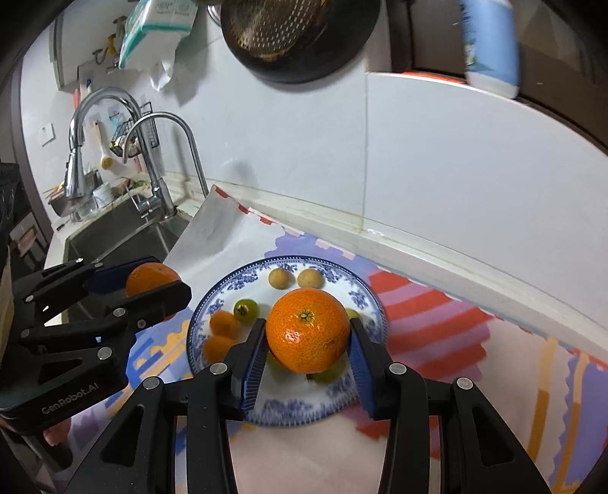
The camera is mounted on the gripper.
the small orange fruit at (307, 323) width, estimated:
3.9 cm
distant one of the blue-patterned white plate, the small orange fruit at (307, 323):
the blue-patterned white plate
